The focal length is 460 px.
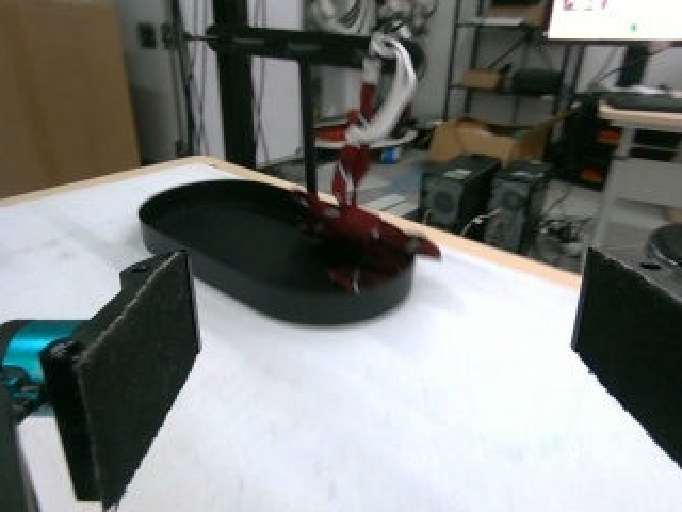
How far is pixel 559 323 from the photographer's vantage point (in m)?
0.353

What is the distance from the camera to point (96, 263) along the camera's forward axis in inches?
16.46

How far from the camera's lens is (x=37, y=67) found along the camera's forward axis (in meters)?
1.628

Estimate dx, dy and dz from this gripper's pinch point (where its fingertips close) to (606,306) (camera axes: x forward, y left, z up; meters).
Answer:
(-0.021, -0.045, -0.004)

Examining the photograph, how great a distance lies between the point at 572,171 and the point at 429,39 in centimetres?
137.2

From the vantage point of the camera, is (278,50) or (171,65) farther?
(171,65)

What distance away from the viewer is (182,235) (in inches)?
18.59

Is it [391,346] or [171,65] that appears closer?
[391,346]

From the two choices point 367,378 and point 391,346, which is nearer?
point 367,378

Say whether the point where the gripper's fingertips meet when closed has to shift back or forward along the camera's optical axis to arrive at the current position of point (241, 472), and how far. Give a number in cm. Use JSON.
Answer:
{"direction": "forward", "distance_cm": 11.9}

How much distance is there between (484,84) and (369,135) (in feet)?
9.756

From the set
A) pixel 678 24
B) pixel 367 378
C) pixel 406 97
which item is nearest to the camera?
pixel 367 378

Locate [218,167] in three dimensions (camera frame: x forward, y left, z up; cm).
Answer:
(74.3, 19.7, 14.2)

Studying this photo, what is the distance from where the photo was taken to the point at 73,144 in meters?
1.791

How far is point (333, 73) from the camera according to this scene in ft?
10.000

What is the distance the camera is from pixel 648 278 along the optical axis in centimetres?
8.1

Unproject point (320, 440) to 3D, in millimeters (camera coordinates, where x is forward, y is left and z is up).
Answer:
(250, 11, -100)

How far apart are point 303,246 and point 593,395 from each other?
0.274 meters

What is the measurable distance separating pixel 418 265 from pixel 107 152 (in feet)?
6.072

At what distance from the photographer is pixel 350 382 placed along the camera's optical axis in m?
0.291

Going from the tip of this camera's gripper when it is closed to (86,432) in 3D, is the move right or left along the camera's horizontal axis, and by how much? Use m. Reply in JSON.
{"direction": "left", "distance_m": 0.041}

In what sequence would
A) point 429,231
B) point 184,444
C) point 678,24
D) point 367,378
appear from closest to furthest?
point 184,444 → point 367,378 → point 429,231 → point 678,24

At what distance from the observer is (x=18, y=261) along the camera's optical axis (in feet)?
1.377

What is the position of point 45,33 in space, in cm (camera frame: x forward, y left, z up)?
(161.2, 104.3, 78.8)

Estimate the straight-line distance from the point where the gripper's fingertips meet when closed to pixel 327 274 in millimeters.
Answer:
296

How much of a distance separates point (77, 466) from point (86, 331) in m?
0.018

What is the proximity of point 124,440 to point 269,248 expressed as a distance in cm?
38.7
